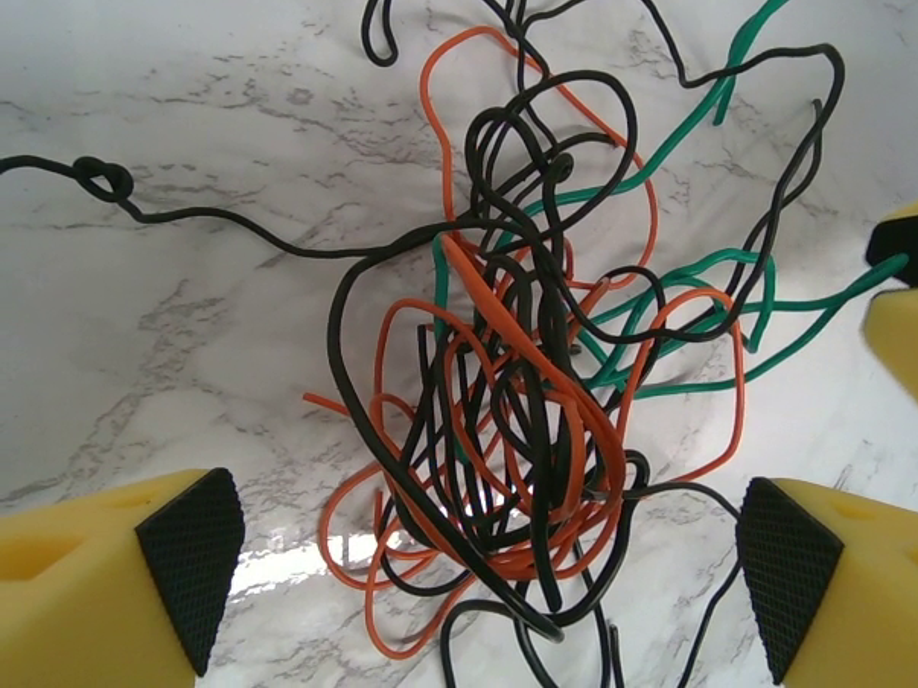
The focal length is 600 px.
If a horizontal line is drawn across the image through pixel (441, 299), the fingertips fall below it.
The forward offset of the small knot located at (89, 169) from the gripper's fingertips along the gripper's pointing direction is 49 millimetres.
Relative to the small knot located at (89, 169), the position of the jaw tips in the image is lower.
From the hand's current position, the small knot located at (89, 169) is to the left.
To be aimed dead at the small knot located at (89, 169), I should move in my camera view up.
